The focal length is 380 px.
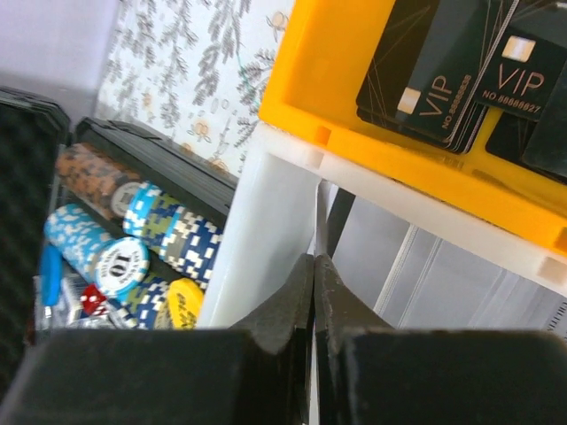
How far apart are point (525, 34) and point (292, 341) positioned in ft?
0.556

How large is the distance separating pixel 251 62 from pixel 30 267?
25.8 cm

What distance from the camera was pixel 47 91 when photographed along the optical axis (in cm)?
37.8

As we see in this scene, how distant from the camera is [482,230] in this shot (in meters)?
0.113

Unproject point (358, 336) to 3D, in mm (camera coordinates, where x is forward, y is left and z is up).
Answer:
(33, -7, -11)

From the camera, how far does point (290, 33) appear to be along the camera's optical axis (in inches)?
6.16

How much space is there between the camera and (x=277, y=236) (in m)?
0.202

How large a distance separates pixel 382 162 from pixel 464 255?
8.6cm

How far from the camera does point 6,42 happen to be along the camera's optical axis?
33.3cm

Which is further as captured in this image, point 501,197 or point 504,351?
point 501,197

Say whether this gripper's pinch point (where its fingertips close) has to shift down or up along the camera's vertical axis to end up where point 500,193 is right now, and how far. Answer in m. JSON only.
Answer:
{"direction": "up", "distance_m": 0.026}

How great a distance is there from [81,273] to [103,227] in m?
0.035

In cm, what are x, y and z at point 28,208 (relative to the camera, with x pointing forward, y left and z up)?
(32.4, 20.4, 0.3)

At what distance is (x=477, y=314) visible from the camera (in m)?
0.182

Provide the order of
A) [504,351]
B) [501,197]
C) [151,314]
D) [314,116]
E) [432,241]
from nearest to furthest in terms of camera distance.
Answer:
[504,351] → [501,197] → [314,116] → [432,241] → [151,314]

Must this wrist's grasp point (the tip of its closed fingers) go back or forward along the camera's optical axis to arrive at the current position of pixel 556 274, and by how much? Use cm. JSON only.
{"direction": "back", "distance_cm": 4.6}

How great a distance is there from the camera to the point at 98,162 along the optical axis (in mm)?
277

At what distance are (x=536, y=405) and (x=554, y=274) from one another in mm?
95

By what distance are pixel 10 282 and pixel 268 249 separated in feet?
0.876

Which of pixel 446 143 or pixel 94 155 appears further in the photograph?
pixel 94 155

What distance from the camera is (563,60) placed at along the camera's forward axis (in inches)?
5.96

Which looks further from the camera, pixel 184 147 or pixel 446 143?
pixel 184 147

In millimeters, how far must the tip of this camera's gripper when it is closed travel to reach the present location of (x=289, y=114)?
60

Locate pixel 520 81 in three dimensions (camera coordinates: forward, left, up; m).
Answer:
(0.160, -0.105, 0.058)

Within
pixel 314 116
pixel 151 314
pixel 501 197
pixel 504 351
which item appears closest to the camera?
pixel 504 351

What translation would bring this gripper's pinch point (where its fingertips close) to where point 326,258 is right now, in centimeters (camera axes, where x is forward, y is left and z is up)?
(-1.1, -0.3, 0.3)

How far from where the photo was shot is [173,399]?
0.031 meters
